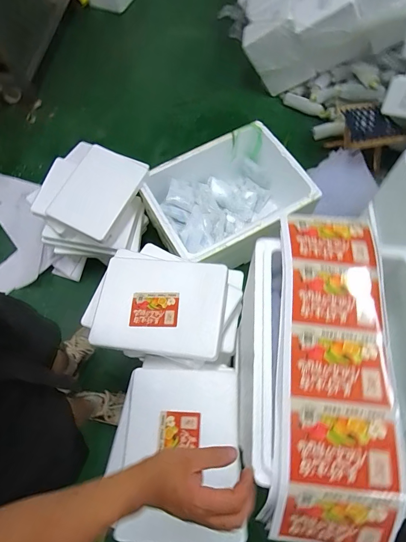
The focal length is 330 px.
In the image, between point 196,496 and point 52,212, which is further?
point 52,212

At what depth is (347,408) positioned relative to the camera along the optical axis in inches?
17.06

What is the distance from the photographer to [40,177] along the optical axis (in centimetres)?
169.8

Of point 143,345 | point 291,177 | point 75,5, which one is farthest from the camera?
point 75,5

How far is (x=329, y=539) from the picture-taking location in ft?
1.410

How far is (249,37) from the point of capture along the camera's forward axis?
5.528ft

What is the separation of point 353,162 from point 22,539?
1.730 m

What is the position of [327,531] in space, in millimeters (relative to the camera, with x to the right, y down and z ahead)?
(158, 330, 422)

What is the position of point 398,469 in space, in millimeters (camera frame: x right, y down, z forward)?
(243, 246, 413)

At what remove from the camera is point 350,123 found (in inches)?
61.89

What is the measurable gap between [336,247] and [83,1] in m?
2.538

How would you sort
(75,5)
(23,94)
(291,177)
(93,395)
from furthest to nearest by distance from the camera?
(75,5) > (23,94) > (291,177) > (93,395)

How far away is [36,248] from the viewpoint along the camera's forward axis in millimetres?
1561

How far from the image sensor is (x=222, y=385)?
778mm

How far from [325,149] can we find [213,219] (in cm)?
82.5

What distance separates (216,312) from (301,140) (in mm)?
1354

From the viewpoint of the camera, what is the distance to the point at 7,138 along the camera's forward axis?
72.06 inches

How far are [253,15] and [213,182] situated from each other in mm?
947

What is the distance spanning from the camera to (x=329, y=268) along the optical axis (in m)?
0.505

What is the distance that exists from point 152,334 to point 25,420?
39.3 centimetres

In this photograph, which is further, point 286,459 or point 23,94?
point 23,94

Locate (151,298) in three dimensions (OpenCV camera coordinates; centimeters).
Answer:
(-13.9, 7.5, 89.9)

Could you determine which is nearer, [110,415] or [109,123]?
[110,415]
